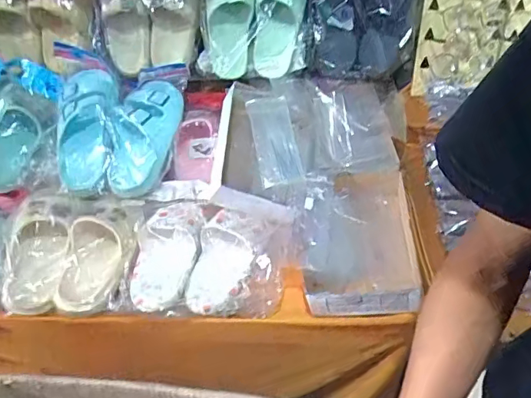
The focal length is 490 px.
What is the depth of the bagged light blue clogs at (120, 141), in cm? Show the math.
Edge pixels: (101, 70), (101, 193)
Real span ~ 22.1 cm
Span in the image = 193 - 70 = 123 px
Distance = focal length * real span / span in the image = 490 * 22.1 / 123 = 88.0 cm
